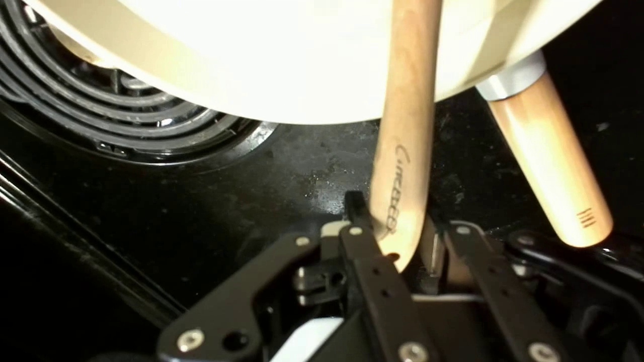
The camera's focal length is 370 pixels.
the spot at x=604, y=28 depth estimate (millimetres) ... 212
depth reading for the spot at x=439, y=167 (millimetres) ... 282
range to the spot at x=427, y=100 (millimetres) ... 137
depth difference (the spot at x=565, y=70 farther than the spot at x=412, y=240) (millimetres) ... 81
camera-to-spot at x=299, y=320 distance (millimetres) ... 118
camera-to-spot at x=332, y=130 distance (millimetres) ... 264
